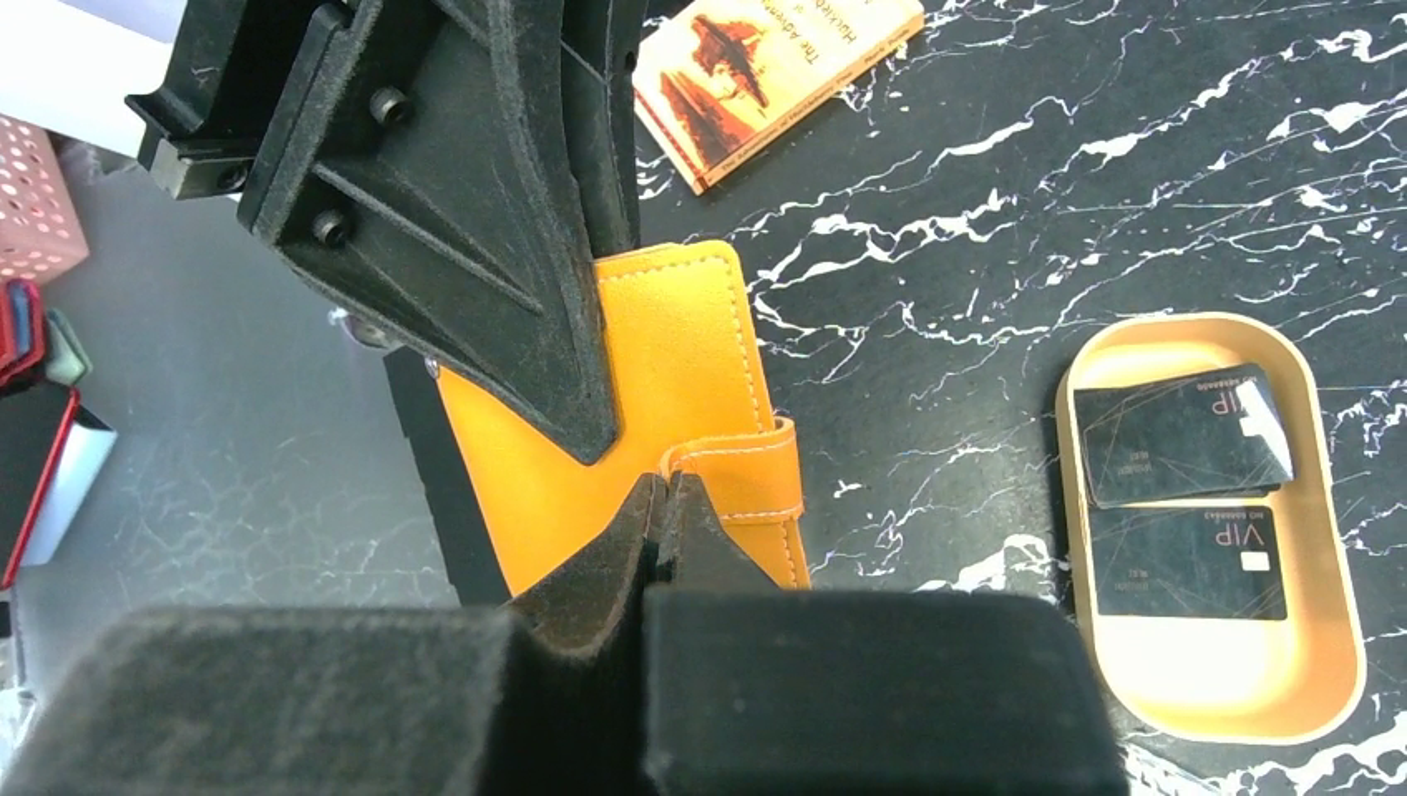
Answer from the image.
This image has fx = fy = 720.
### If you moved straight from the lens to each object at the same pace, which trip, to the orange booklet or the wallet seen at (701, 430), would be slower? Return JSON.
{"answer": "the orange booklet"}

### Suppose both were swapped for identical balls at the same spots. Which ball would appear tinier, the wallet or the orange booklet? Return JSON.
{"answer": "the orange booklet"}

